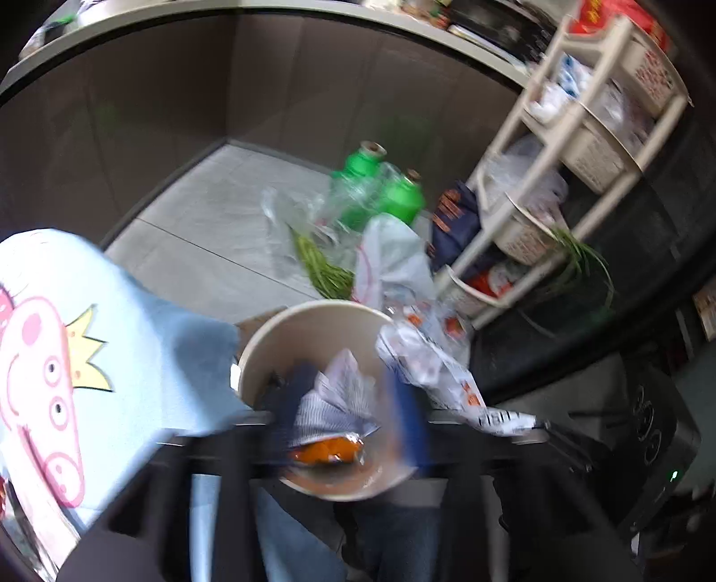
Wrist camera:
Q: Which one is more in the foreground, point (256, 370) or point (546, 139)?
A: point (256, 370)
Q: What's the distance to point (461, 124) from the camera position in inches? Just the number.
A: 32
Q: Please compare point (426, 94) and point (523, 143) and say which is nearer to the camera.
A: point (523, 143)
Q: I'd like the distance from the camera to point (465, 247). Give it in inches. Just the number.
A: 29
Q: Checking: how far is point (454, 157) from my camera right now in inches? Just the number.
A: 36
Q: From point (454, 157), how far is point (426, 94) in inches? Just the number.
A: 11
